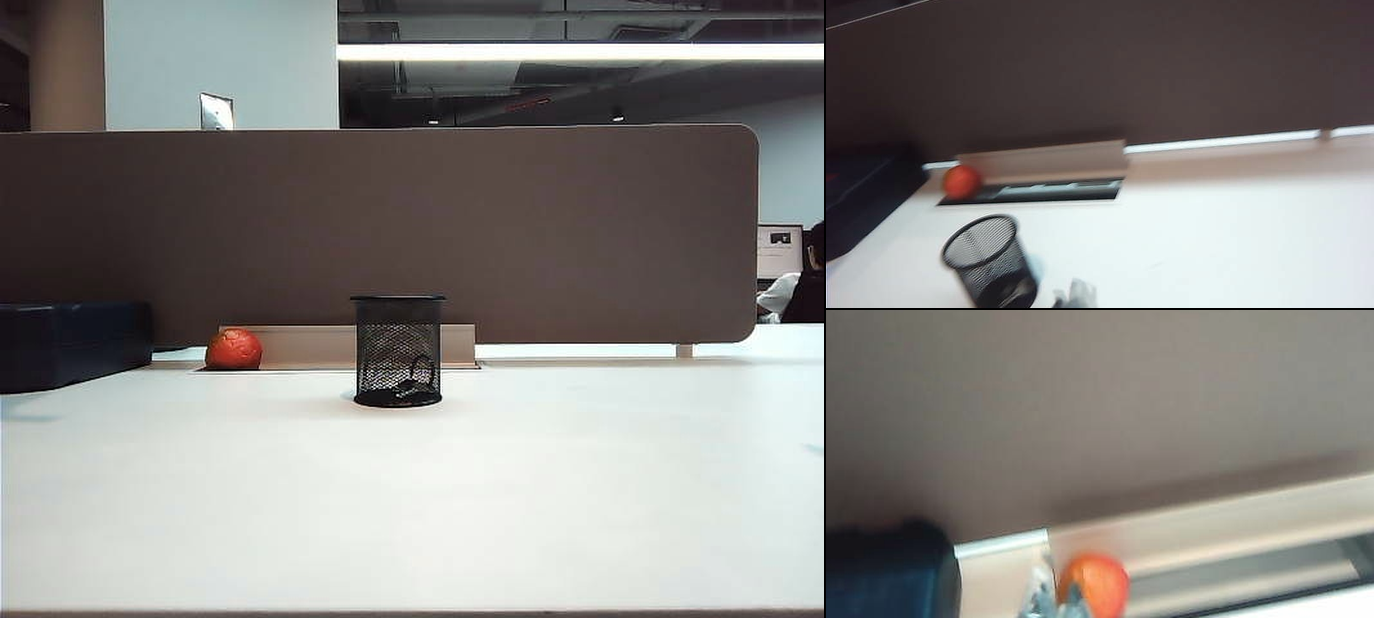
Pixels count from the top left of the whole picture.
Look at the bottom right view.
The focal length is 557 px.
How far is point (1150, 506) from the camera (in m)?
0.62
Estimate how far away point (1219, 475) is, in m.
0.61
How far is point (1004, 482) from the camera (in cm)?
56.8
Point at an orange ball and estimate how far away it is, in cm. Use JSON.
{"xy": [1100, 588], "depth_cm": 53.0}
